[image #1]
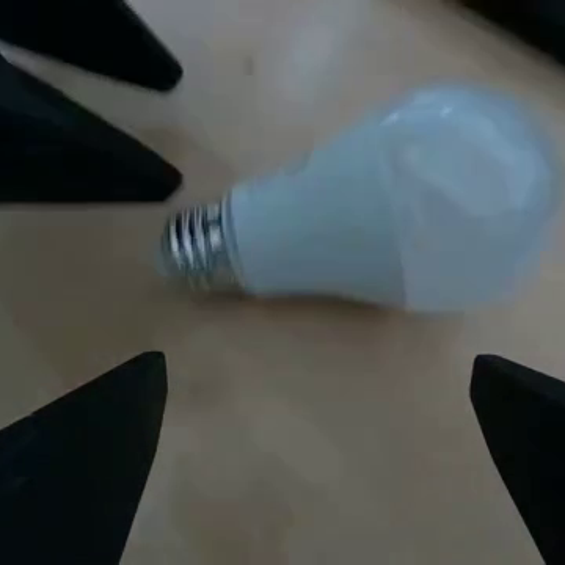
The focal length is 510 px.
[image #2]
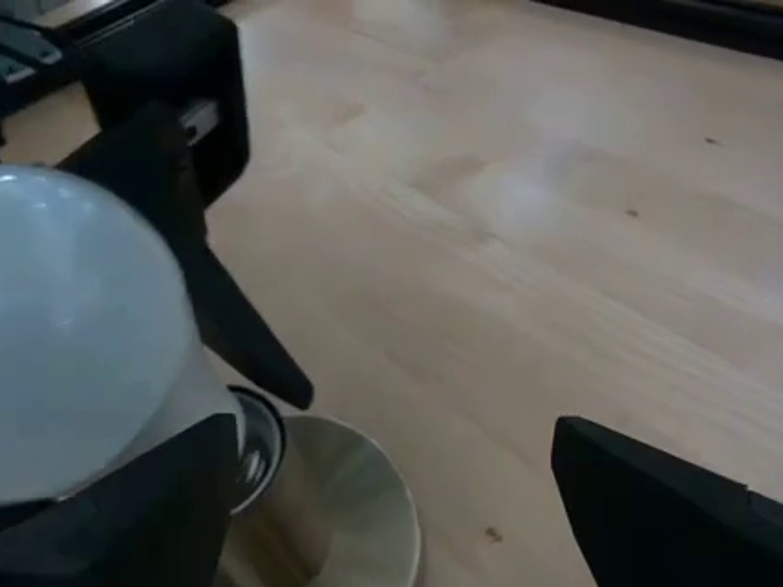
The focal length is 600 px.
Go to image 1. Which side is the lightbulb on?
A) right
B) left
A

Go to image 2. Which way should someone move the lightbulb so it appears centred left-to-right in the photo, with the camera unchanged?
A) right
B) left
A

